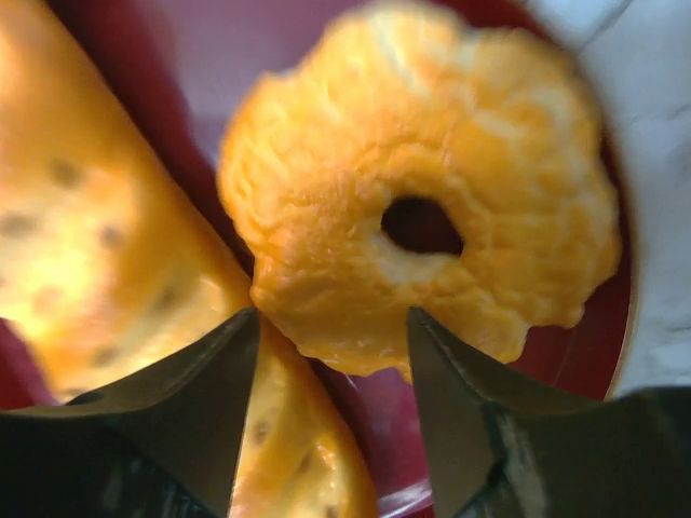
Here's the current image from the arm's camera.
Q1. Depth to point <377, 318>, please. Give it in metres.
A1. 0.145 metres

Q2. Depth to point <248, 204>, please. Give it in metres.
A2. 0.140 metres

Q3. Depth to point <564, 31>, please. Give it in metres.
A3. 0.158 metres

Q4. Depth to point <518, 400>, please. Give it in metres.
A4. 0.069 metres

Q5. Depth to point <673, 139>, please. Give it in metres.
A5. 0.169 metres

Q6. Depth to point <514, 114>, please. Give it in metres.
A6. 0.124 metres

